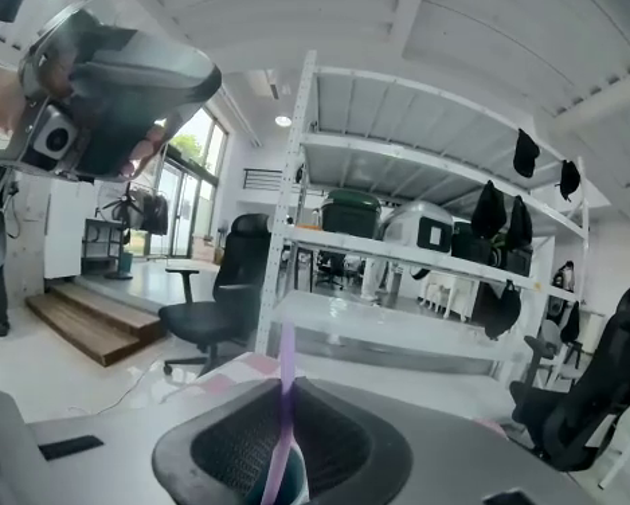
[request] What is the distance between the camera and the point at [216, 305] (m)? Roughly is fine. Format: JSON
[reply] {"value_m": 1.3}
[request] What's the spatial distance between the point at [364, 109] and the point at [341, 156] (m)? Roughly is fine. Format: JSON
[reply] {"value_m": 0.4}
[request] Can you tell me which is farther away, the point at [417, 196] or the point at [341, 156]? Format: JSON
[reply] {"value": "point at [417, 196]"}
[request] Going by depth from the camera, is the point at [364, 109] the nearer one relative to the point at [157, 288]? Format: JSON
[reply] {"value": true}
